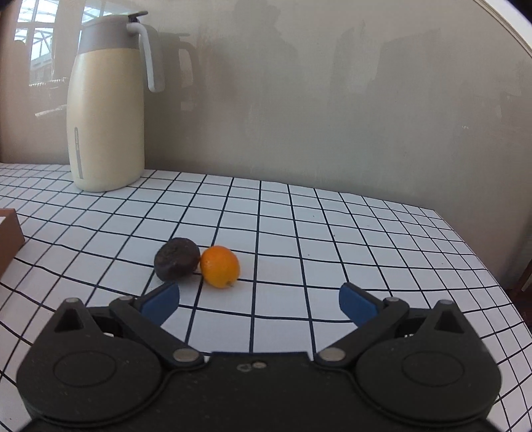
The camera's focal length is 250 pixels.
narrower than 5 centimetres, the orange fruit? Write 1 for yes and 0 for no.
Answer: 1
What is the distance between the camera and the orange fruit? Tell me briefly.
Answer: It's about 19.9 centimetres away.
